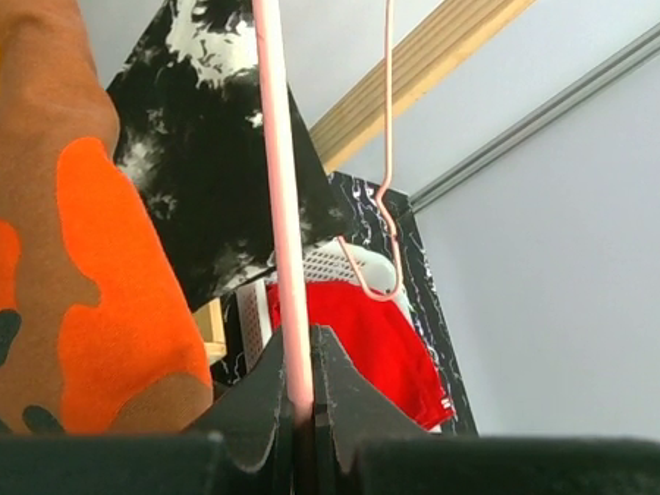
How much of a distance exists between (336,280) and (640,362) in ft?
1.52

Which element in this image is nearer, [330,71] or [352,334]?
[352,334]

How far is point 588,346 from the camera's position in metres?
0.90

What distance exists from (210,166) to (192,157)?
2.3 cm

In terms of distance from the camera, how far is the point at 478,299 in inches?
41.89

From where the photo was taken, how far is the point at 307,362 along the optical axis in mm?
108

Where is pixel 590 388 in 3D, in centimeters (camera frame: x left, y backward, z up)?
(-40.3, -88.6, -22.0)

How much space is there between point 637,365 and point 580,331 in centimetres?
9.7

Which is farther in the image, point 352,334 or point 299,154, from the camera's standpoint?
point 352,334

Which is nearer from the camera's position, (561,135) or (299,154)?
(299,154)

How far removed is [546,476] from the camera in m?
0.03

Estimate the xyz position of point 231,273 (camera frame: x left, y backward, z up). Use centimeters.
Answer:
(8.2, -47.0, -2.1)

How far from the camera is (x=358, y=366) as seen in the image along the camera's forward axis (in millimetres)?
763

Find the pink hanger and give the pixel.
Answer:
(276,123)

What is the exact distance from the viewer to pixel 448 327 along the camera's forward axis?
1.08 metres

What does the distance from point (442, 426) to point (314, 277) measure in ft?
1.11

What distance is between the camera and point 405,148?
41.71 inches

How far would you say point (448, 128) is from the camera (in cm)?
102.7
